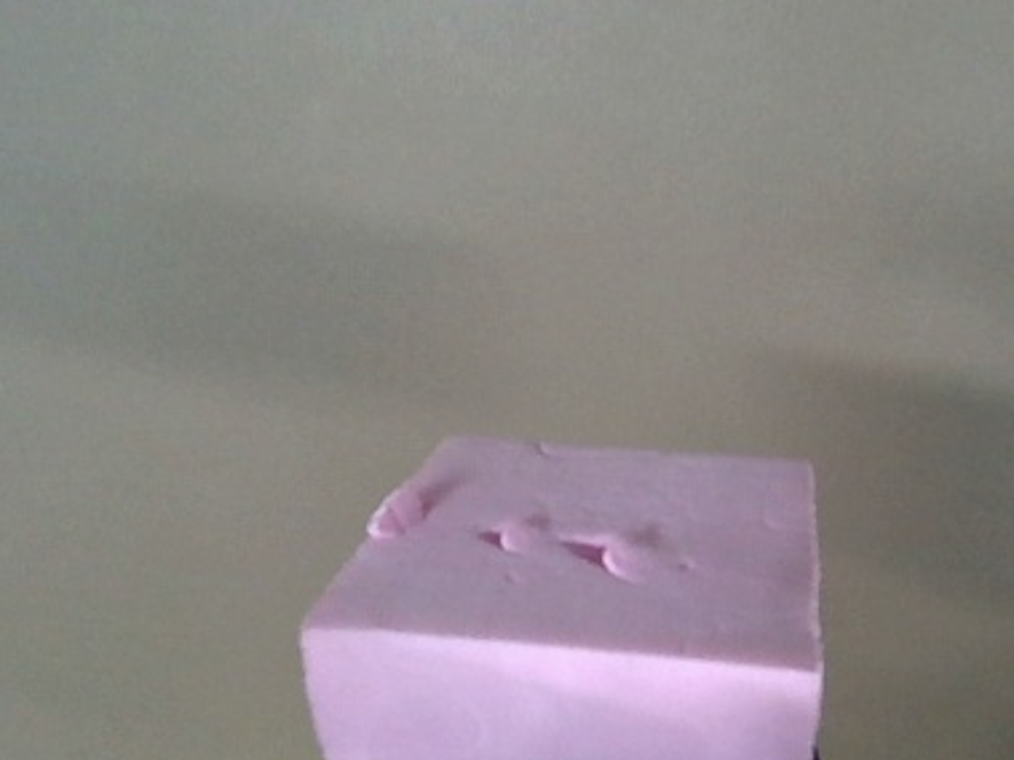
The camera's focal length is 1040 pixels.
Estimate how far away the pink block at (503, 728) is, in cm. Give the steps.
True size: about 6.1 cm
Edge pixels: (313, 715), (812, 751)
Size in pixels = sqrt((812 - 313)^2 + (751 - 715)^2) = 500 px
Depth = focal length * true size / size in pixels = 1040 * 6.1 / 500 = 12.7 cm
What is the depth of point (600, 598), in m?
0.126
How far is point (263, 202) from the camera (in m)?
0.361
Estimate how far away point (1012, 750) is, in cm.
39.6
